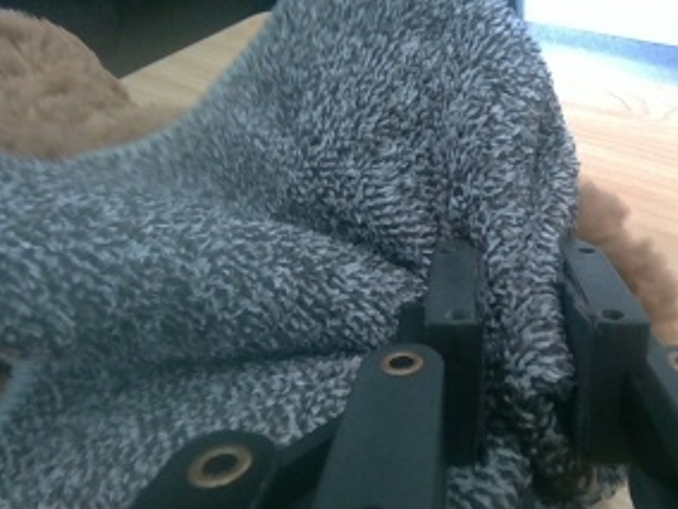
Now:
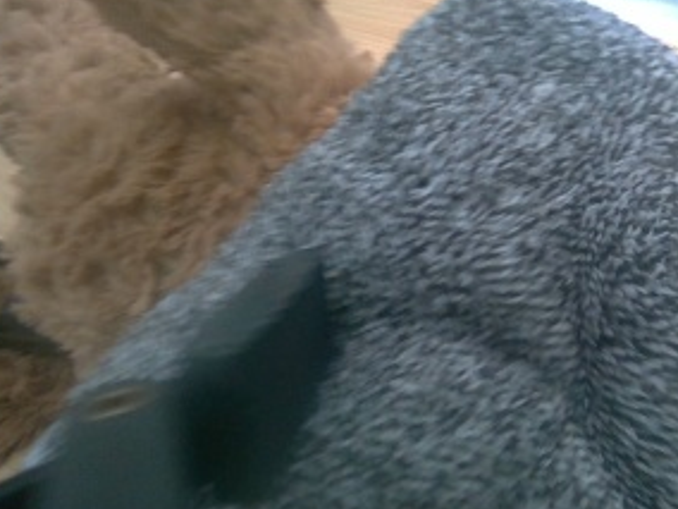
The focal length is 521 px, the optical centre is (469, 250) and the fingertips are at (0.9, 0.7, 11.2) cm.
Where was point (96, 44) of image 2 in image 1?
[69, 72]
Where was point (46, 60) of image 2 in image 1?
[18, 84]
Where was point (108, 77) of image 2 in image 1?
[77, 104]
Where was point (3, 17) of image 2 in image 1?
out of view
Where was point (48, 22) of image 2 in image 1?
[25, 49]
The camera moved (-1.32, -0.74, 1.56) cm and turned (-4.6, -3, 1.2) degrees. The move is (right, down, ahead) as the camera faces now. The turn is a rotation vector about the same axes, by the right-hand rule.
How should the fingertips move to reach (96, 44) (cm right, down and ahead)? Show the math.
Match in image 1: (69, 72)
Lens distortion: small
Without the rotation = (69, 72) rotated by (4.6, 3, -1.2) degrees = (96, 40)
Parallax in y = 40 - 44 = -4 px, too small to triangulate
Depth ~ 19.1 cm
Right of the camera = (x - centre x) * depth / focal length = (96 - 469) * 19.1 / 521 = -13.7 cm
Down from the camera = (y - centre y) * depth / focal length = (44 - 250) * 19.1 / 521 = -7.6 cm
Offset = (right, down, depth) - fingertips = (-13.7, -7.6, 19.1) - (0.9, 0.7, 11.2) = (-14.6, -8.3, 7.9) cm
Between the fingers? no
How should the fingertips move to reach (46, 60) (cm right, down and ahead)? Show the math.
Match in image 1: (18, 84)
Lens distortion: small
Without the rotation = (18, 84) rotated by (4.6, 3, -1.2) degrees = (48, 54)
Parallax in y = 54 - 60 = -6 px, too small to triangulate
Depth ~ 18.9 cm
Right of the camera ~ -15.5 cm
Down from the camera ~ -6.9 cm
Offset = (right, down, depth) - fingertips = (-15.5, -6.9, 18.9) - (0.9, 0.7, 11.2) = (-16.4, -7.6, 7.7) cm
Between the fingers? no
